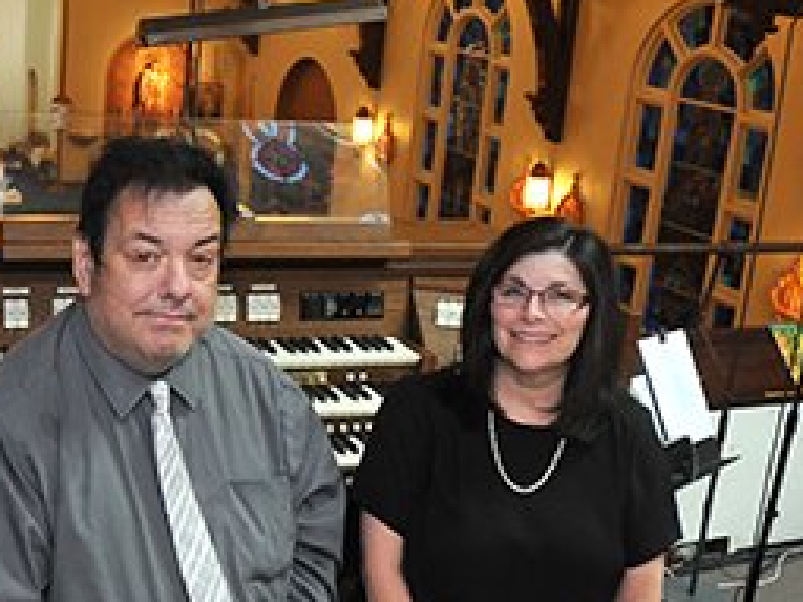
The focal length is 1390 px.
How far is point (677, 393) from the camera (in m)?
4.01
